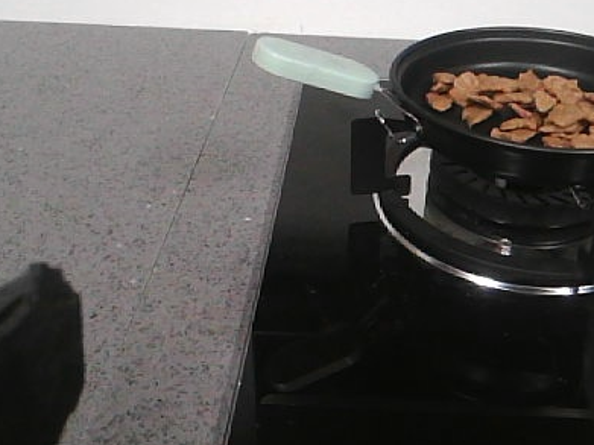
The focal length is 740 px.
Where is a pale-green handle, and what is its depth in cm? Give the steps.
Location: (297, 61)
Opposite edges: (254, 50), (377, 85)
Size in pixels = sqrt((377 - 254)**2 + (85 - 50)**2) = 128 px
True size ~ 6.3 cm
Distance from the camera = focal length * true size / size in pixels = 740 * 6.3 / 128 = 36.4 cm
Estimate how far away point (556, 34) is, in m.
0.485
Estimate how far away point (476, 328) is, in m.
0.368
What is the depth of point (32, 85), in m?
0.584
